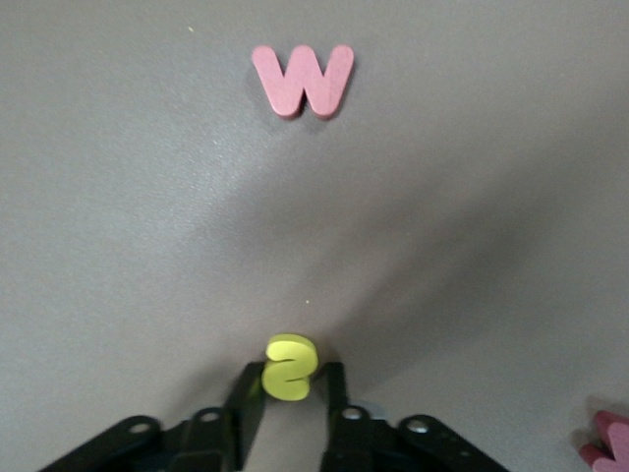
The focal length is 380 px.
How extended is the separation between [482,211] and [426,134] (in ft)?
0.12

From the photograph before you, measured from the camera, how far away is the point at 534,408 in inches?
6.26

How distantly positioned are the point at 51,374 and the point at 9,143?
91 millimetres

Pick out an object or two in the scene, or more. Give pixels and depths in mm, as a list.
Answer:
- yellow letter [290,366]: 146 mm

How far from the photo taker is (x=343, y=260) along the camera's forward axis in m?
0.15

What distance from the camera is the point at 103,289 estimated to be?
0.487 feet

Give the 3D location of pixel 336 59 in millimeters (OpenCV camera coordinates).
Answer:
(7, -63, 133)

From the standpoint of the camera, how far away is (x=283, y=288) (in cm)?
15.0

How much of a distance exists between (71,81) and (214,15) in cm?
5.8

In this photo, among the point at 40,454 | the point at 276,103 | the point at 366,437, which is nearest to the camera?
the point at 366,437

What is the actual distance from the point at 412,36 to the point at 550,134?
64 millimetres

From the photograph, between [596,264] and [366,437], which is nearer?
[366,437]

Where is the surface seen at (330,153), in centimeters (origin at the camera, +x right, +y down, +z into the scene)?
(0.5, -3.2, 14.3)

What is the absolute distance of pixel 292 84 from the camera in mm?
133

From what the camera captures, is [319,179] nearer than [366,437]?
No

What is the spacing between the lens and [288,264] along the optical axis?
0.488 ft

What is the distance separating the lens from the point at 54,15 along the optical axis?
0.14 metres

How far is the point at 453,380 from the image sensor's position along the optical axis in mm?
157
